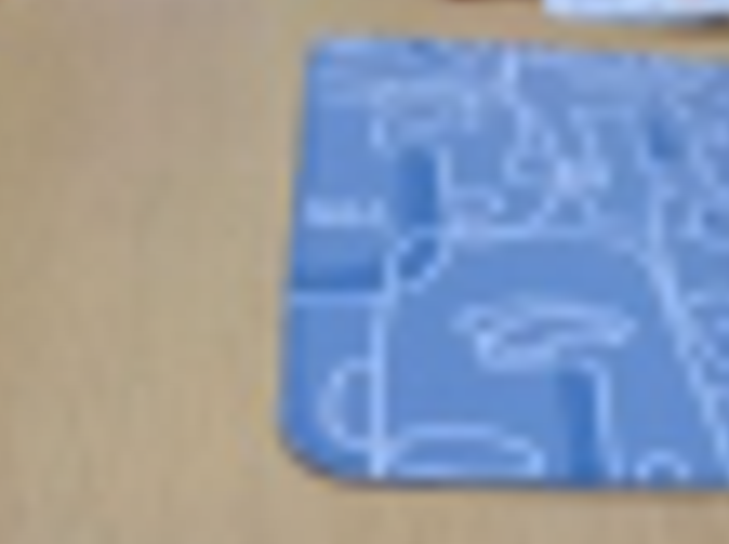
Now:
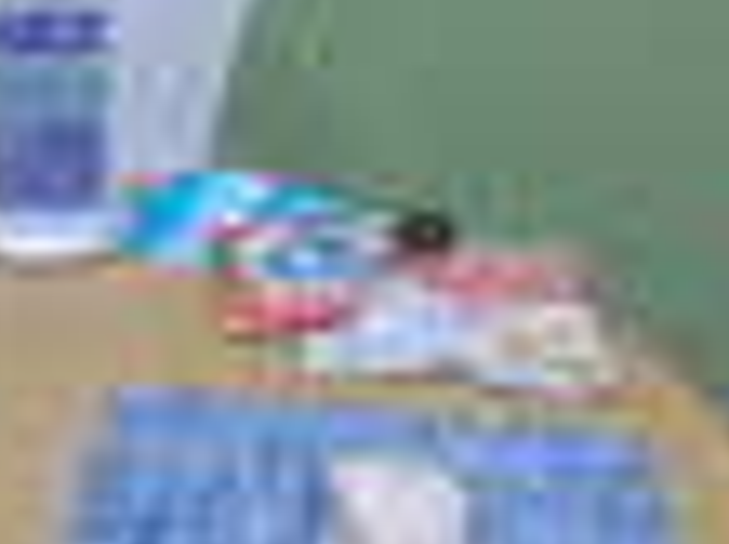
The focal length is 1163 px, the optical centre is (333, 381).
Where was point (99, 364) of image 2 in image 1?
[281, 22]
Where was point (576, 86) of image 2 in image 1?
out of view
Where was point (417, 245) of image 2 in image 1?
out of view
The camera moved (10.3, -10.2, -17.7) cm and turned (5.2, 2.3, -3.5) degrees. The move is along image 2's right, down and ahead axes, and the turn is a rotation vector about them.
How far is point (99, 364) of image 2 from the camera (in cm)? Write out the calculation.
In image 1: (281, 22)
Lens distortion: too large to triangulate
Depth by eye ≈ 67.2 cm
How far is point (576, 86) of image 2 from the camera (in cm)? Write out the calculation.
In image 1: out of view, so can't triangulate
Depth by eye ≈ 153.7 cm
